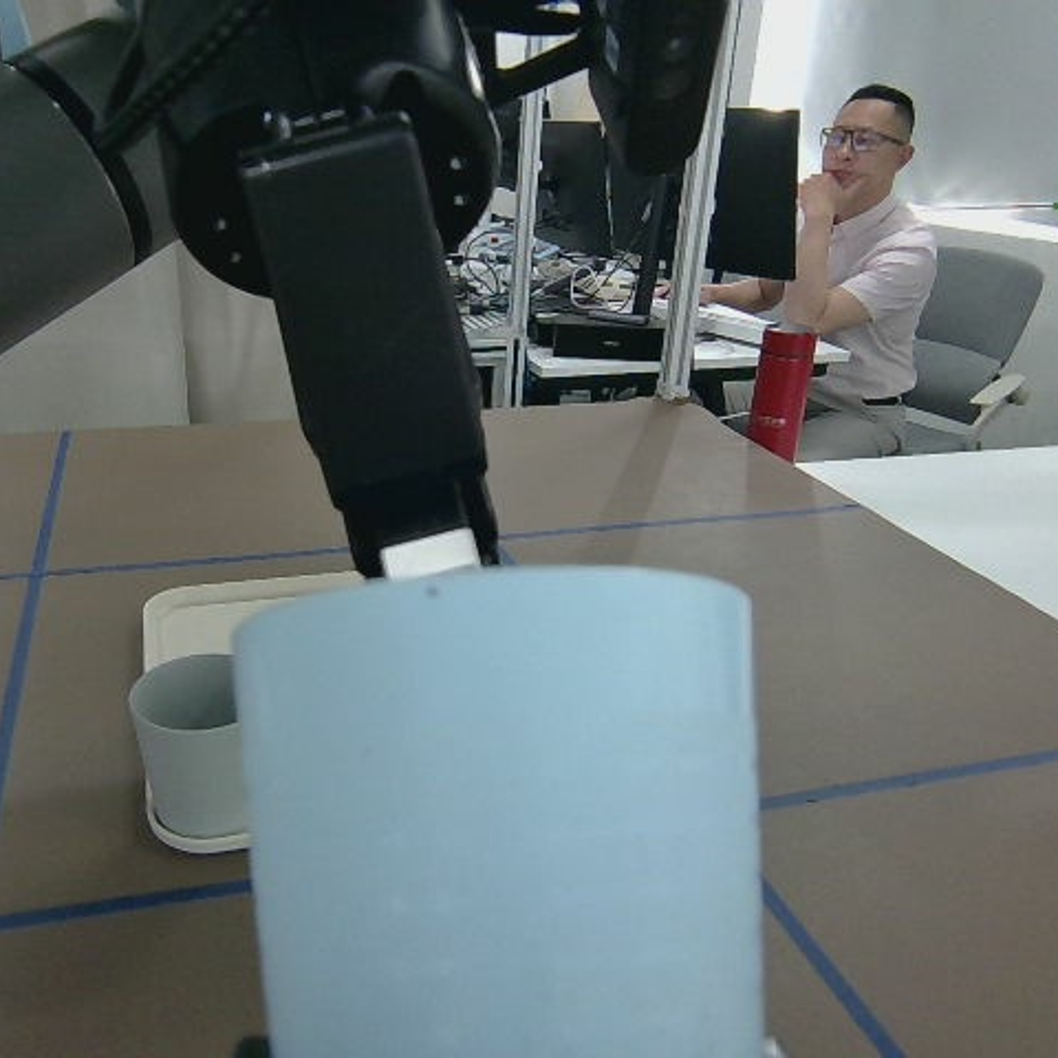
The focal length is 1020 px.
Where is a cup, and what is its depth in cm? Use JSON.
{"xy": [181, 699], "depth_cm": 57.3}
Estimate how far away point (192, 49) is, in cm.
20.0
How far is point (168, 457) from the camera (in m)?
1.143
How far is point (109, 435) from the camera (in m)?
1.214
